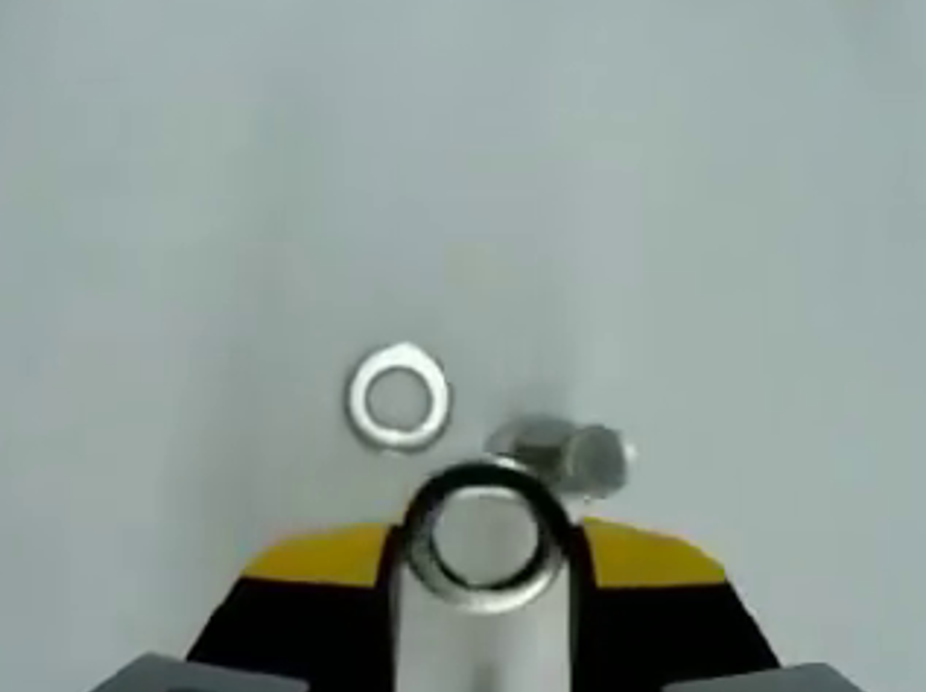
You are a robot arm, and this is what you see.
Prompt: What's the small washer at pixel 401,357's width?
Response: 34 millimetres.

